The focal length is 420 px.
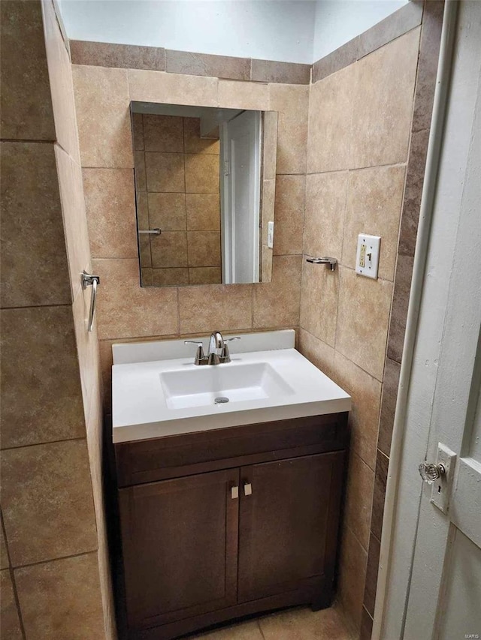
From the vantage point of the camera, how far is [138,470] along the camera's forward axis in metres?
1.23

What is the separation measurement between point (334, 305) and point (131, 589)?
1.12 meters

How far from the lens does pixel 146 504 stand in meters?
1.26

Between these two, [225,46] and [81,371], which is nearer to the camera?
[81,371]

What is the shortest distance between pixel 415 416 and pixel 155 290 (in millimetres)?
974

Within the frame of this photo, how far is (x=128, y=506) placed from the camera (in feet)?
4.08

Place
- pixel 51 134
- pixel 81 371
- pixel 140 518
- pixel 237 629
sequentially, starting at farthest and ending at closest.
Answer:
1. pixel 237 629
2. pixel 140 518
3. pixel 81 371
4. pixel 51 134

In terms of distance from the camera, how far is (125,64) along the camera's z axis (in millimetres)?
1358

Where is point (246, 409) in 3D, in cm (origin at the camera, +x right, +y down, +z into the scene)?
(2, 27, 125)

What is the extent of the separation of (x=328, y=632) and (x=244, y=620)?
0.99 feet

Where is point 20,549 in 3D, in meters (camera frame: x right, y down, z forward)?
(-0.48, 0.50, 0.92)

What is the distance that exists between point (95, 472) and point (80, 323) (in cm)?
38

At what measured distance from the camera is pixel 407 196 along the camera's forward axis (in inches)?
41.5

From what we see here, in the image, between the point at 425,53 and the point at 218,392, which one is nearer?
the point at 425,53

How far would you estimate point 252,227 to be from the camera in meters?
1.60

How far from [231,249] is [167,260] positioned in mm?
246

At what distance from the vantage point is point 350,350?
4.57ft

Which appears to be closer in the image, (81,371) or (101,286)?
(81,371)

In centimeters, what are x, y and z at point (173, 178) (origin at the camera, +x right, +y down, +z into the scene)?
(-23, -49, 147)

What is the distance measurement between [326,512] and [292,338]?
0.67 m

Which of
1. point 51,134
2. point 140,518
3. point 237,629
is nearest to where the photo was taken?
point 51,134

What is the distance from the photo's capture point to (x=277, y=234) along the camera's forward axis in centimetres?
165

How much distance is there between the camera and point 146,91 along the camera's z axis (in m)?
1.40
